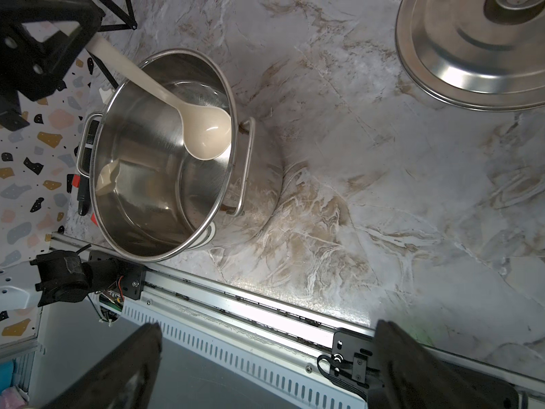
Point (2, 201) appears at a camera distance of 22.8 inches.
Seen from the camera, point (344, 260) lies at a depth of 13.6 inches.
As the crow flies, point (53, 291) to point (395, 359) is 21.9 inches.
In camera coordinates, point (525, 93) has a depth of 10.9 inches.
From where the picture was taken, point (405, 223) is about 12.5 inches away.
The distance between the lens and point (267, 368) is 14.7 inches.
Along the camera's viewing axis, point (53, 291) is 16.1 inches out.
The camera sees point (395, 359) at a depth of 3.3 inches.
